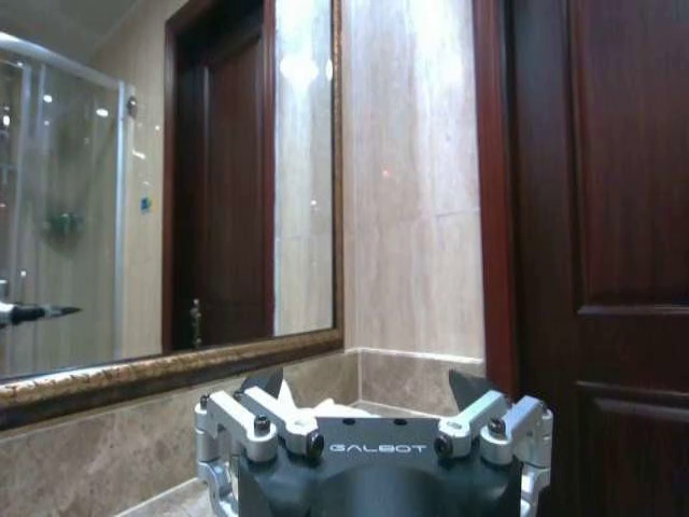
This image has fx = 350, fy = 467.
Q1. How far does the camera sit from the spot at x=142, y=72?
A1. Estimated at 186.2 cm.

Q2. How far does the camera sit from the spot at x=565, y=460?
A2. Estimated at 83.3 cm.

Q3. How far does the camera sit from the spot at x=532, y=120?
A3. Estimated at 90.0 cm.

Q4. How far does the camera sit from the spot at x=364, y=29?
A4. Estimated at 112.6 cm.

